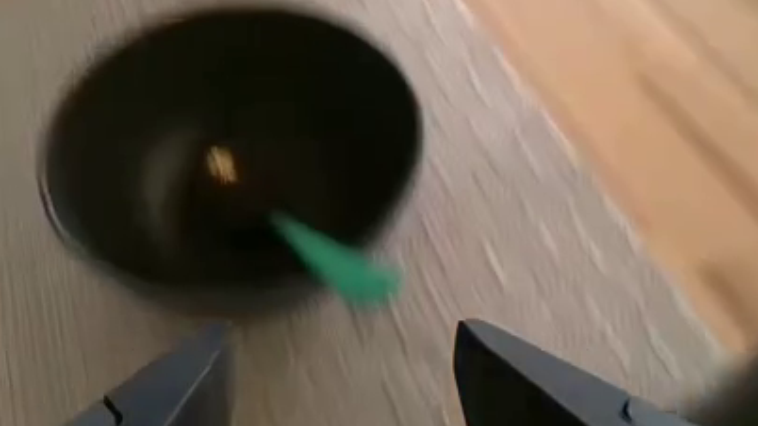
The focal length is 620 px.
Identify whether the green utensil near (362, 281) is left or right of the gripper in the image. right
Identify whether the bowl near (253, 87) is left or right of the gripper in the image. left
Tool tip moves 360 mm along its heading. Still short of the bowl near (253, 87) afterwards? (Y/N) N
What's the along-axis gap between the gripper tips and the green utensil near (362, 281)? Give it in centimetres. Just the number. 9.2
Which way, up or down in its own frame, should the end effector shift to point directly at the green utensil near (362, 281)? down
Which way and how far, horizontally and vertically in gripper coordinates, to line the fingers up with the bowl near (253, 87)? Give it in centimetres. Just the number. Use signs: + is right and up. -3.1, 2.1
